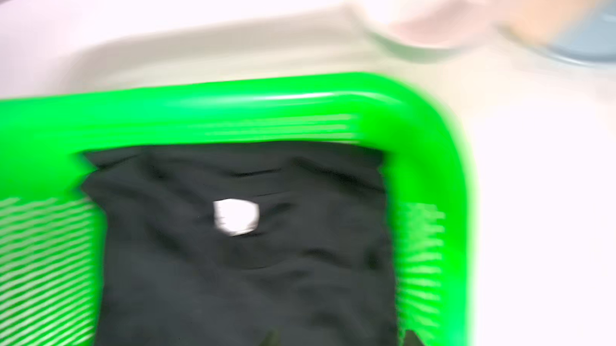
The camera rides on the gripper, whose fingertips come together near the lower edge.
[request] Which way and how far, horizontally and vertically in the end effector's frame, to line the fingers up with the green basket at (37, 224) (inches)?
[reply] Shift 10.2 inches left and 1.1 inches down.
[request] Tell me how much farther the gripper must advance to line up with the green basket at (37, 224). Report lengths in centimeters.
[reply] Something like 12.1 centimeters.
